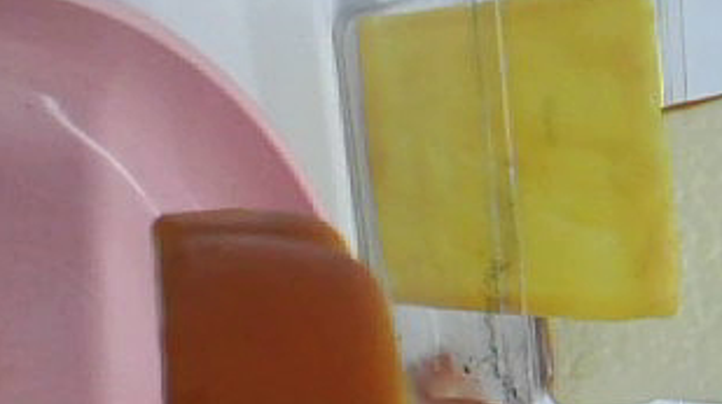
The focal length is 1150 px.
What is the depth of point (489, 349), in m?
0.31
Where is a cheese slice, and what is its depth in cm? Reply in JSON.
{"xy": [512, 110], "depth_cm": 28.6}
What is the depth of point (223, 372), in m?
0.09
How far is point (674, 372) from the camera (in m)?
0.39
